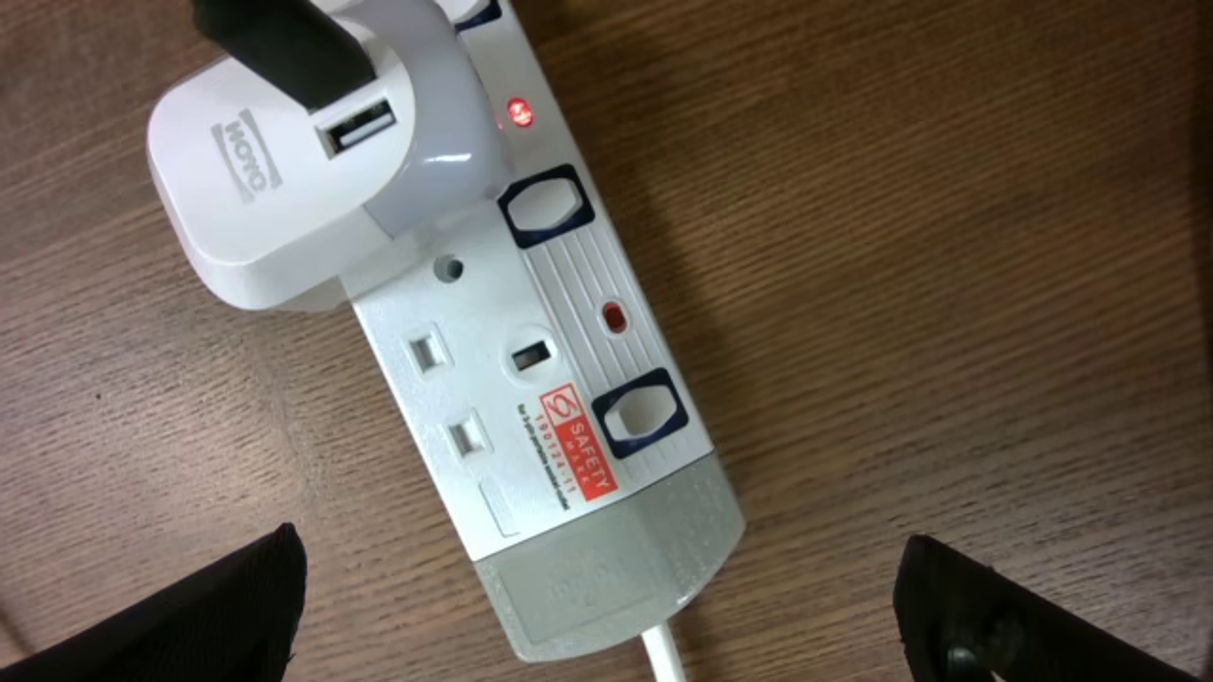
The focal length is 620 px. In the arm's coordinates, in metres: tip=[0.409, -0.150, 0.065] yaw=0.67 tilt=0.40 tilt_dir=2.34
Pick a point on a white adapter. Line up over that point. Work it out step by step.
White adapter: pixel (381, 186)
Going straight down, the gripper lands at: (610, 479)
Gap right in the image ~ -0.042 m
Gap up in the image ~ 0.061 m
Image right, in the arm's axes = (cos(yaw), sin(yaw)) = (cos(0.67), sin(0.67)) = (0.784, 0.621)
Image up, in the arm's axes = (-sin(yaw), cos(yaw)) = (-0.621, 0.784)
Move = gap right * image right + gap up * image up = -0.042 * (0.784, 0.621) + 0.061 * (-0.621, 0.784) = (-0.071, 0.022) m
New position = tip + move = (0.409, -0.150) + (-0.071, 0.022) = (0.338, -0.128) m
Distance to move = sqrt((-0.071)**2 + 0.022**2) = 0.074 m
Lined up already (within 0.02 m)? 0.074 >= 0.02, so no
